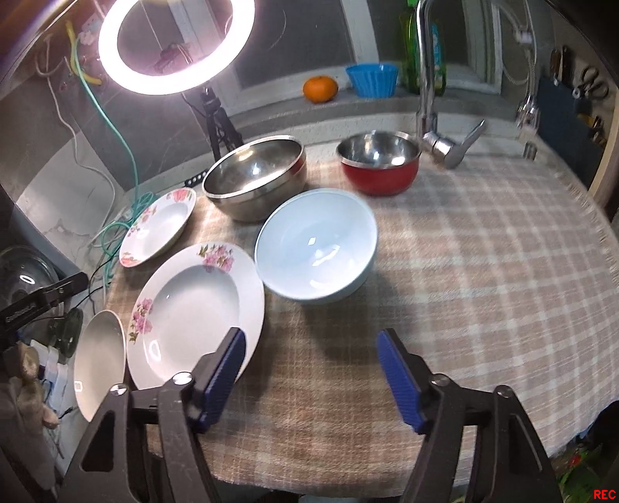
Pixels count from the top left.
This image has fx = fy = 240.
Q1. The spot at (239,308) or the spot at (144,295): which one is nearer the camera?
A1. The spot at (239,308)

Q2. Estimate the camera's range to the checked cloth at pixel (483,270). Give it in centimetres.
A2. ~22 centimetres

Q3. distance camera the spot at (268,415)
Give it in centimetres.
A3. ~20 centimetres

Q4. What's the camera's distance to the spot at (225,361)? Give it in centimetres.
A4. ~8 centimetres

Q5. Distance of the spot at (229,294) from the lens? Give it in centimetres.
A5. ~26 centimetres

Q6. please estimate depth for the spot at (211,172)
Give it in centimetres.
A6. ~35 centimetres

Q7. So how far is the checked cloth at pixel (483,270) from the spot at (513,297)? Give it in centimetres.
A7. ~5 centimetres

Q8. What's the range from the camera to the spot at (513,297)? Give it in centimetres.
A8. ~20 centimetres

